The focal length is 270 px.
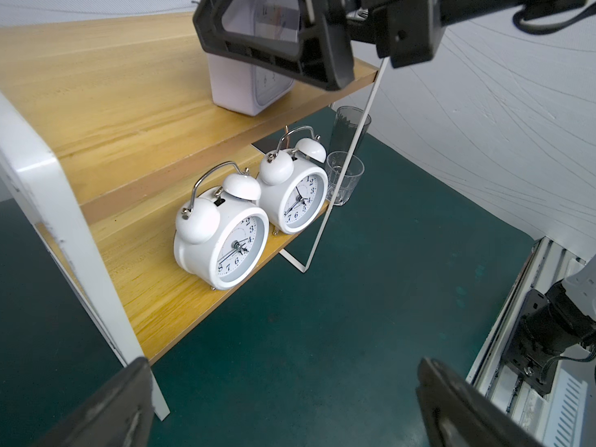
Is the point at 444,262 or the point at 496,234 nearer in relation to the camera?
the point at 444,262

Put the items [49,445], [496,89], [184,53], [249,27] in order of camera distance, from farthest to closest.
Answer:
[496,89] > [184,53] > [249,27] > [49,445]

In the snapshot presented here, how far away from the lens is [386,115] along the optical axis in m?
0.83

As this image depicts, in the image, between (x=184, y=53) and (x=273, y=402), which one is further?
(x=273, y=402)

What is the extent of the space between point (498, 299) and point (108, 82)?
682 millimetres

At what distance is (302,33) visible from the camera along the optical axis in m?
0.13

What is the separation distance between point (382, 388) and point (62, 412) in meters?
0.41

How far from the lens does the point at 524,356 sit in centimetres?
47.1

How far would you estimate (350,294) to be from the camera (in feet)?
1.60

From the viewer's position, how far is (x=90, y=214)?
11.0 centimetres

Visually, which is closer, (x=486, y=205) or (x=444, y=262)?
(x=444, y=262)

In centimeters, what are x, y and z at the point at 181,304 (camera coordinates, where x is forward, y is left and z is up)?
(25.7, 11.1, -7.2)

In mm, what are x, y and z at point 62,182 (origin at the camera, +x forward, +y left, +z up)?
(90, 81, 13)

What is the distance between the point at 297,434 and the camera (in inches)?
13.61

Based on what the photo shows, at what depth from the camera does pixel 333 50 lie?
0.13 m

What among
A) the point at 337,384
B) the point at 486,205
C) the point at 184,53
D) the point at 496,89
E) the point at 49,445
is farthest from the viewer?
the point at 486,205

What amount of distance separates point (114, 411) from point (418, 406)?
0.44 m

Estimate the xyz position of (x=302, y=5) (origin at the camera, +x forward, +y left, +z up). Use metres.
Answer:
(0.129, -0.002, 0.097)

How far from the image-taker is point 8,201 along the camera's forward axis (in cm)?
45.4

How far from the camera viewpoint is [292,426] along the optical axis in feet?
1.15

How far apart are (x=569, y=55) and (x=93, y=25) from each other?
788mm

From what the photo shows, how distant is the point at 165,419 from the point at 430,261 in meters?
0.53

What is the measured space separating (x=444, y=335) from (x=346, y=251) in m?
0.21
